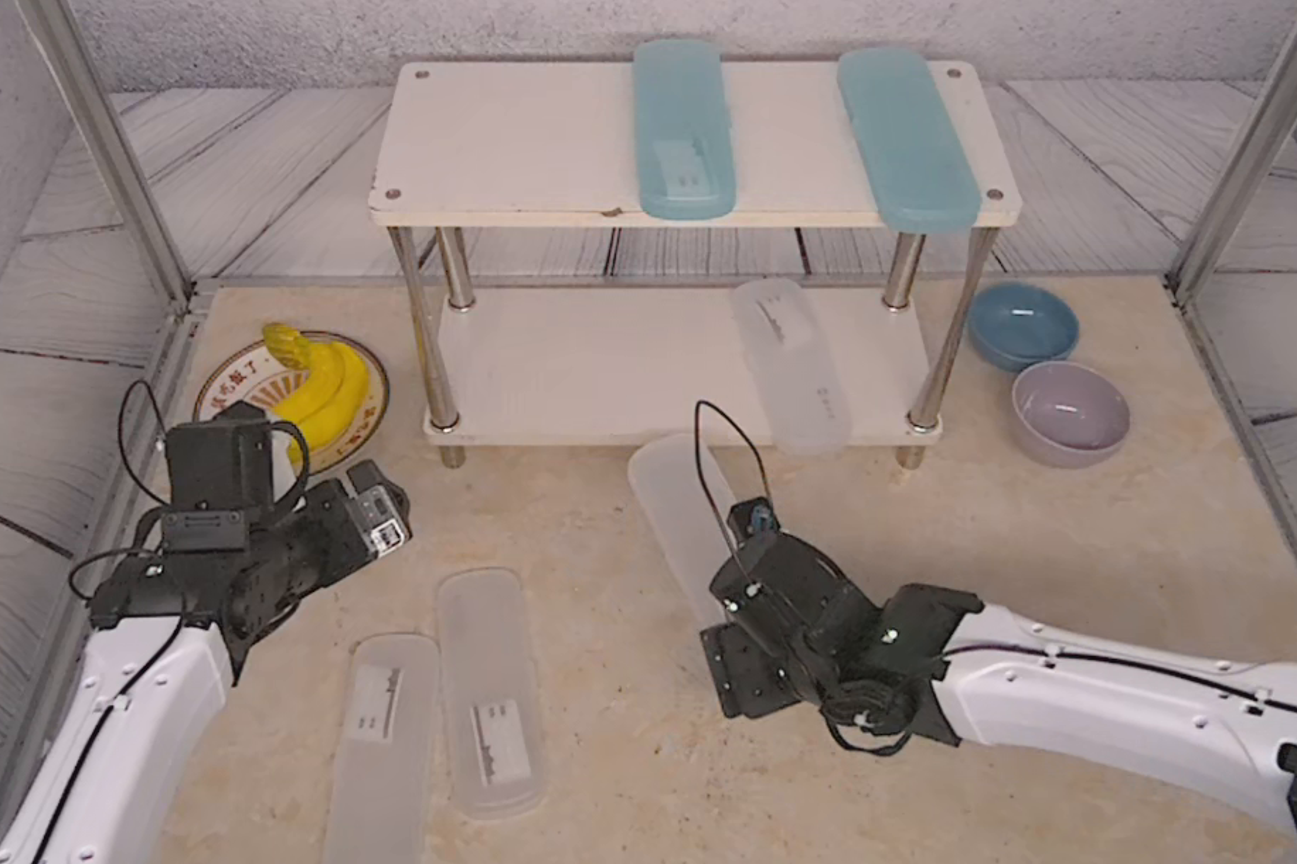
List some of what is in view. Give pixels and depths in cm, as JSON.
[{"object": "lilac ceramic bowl", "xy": [1065, 412], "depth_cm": 108.1}, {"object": "decorated round plate", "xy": [248, 373], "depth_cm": 114.5}, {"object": "blue ceramic bowl", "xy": [1015, 326], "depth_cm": 116.9}, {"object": "yellow toy banana bunch", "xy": [326, 393], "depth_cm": 106.5}]
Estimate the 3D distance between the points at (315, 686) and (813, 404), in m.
0.52
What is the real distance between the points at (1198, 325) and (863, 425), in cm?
51.7
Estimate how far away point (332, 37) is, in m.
1.04
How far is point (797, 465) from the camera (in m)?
1.07
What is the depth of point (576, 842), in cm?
84.3
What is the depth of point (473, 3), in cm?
101.8
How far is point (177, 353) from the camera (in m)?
1.21
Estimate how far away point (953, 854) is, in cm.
83.5
